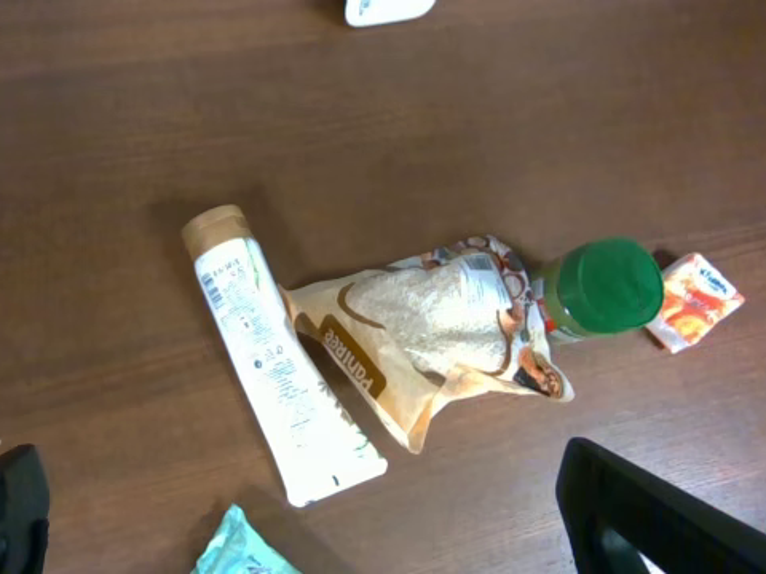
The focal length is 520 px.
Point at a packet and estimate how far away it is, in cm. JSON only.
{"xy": [426, 326], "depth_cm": 38.5}
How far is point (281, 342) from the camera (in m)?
0.347
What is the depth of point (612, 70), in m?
0.505
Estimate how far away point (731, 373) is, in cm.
44.5
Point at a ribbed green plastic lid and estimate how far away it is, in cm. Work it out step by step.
Position in the image: (612, 278)
Edge pixels: (561, 298), (659, 274)
Apparent size = √((659 - 561)² + (298 - 274)²) = 101 px
Actual size ≈ 7.3 cm
Depth = focal length × actual size / apparent size = 520 × 7.3 / 101 = 37.6 cm
